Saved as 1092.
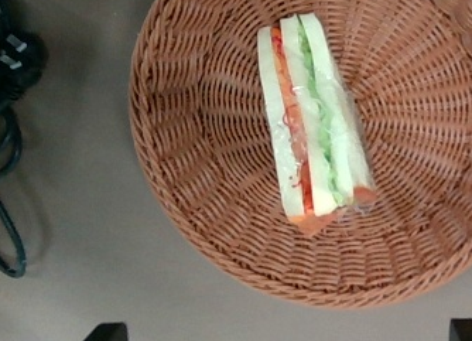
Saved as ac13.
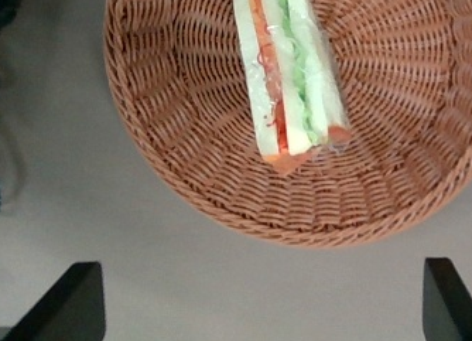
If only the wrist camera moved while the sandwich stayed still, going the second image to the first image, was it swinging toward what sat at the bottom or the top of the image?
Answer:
The top
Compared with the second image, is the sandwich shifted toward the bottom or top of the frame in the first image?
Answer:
Bottom
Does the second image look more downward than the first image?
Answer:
Yes
